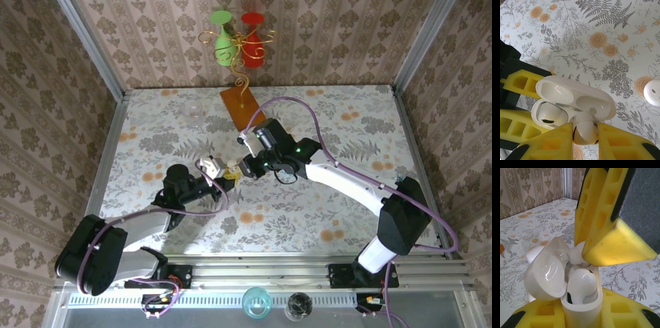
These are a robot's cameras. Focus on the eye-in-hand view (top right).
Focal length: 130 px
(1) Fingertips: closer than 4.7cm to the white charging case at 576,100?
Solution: yes
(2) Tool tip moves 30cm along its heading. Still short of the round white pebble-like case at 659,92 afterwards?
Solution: no
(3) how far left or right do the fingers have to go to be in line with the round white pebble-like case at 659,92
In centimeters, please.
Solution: right 13.0
